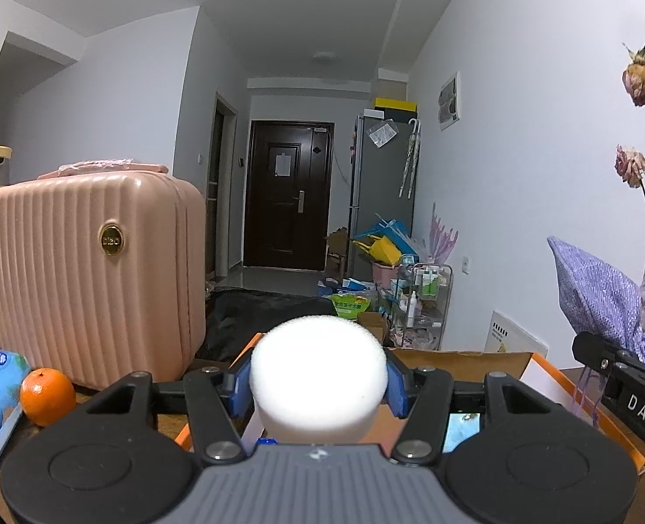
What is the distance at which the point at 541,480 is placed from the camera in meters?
0.040

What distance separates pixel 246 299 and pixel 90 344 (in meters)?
0.871

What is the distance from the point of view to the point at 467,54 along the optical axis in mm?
1520

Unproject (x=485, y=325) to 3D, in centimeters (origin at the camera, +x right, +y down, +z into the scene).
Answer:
(74.6, 28.4, 134.4)

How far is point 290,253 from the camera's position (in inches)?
182.89

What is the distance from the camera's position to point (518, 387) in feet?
0.273

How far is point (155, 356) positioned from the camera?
10.53 inches

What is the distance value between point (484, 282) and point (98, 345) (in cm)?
151.7

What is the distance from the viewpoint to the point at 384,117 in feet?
8.770

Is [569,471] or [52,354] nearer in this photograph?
[569,471]

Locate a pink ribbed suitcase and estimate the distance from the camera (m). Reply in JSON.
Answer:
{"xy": [90, 280], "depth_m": 0.247}

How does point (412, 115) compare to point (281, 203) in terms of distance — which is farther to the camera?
point (281, 203)

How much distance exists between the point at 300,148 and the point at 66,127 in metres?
3.048

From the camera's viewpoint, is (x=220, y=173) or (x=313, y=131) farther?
(x=313, y=131)

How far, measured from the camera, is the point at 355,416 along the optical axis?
0.349 feet

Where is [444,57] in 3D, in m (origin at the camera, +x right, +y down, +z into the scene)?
(0.883, -1.492, 1.917)

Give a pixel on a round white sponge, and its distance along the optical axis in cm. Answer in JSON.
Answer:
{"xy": [317, 379], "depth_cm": 11.4}

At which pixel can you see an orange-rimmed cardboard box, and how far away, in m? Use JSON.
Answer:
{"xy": [462, 359], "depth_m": 0.328}

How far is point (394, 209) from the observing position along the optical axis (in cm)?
279.9

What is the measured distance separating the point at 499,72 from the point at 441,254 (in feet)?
3.874
